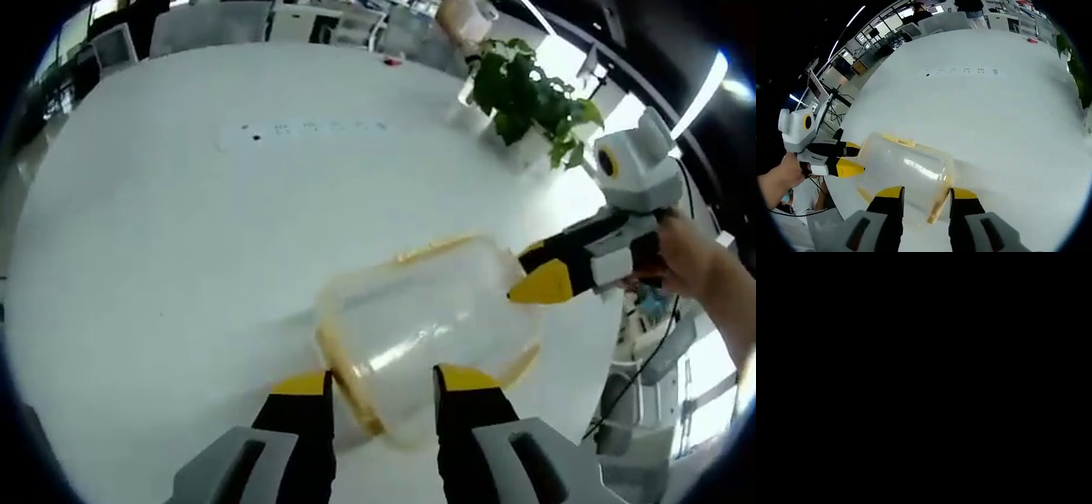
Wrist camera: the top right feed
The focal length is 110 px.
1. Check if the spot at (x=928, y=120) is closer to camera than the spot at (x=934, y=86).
yep
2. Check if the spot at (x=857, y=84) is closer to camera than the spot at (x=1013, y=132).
nope
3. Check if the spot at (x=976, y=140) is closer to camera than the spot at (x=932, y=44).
yep
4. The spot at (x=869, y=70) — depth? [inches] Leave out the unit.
135.5
